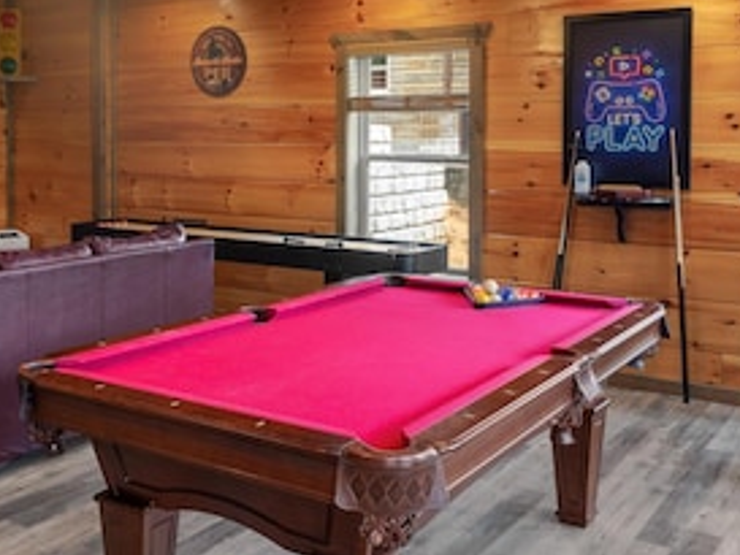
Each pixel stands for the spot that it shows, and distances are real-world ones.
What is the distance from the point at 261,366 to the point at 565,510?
58.7 inches

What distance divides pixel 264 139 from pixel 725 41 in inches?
111

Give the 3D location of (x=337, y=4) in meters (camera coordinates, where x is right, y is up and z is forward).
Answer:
(-0.21, 1.71, 6.18)

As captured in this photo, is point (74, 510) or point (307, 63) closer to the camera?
point (74, 510)

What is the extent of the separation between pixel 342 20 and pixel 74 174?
8.31 ft

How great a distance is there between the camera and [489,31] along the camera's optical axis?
571cm

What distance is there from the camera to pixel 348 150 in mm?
6239

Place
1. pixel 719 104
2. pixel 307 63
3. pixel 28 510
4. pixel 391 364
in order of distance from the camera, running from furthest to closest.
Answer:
pixel 307 63, pixel 719 104, pixel 28 510, pixel 391 364

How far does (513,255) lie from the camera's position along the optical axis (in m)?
5.81

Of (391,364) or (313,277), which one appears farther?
(313,277)

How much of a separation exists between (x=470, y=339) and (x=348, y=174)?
337cm

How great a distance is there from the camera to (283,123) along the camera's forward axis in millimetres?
6458

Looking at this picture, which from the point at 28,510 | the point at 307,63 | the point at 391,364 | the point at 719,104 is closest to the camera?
the point at 391,364

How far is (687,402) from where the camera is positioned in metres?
5.32

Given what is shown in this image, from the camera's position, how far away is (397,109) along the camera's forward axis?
6.15 meters

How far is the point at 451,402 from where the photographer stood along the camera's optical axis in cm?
225

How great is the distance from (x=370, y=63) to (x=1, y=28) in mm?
3053

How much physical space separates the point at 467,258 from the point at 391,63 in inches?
50.8

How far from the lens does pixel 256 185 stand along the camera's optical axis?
21.7ft

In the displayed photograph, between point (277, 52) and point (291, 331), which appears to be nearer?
point (291, 331)

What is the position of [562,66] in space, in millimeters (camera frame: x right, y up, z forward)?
(1027, 1154, 5546)

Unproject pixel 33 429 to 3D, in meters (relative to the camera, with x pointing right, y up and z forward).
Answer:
(-0.82, -0.37, 2.35)

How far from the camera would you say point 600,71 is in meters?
5.41
